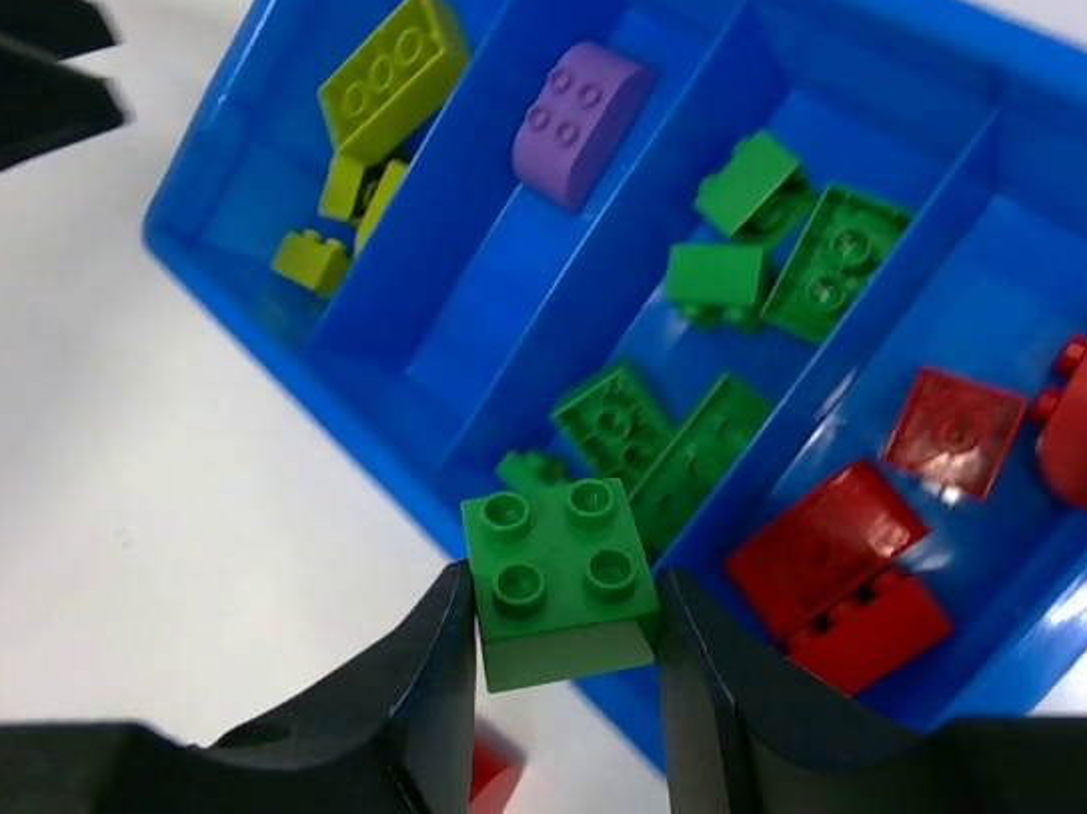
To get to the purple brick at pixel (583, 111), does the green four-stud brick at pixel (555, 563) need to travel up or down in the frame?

up

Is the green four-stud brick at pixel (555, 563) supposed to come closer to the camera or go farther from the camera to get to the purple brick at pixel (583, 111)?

farther

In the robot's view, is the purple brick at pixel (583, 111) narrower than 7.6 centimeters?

yes

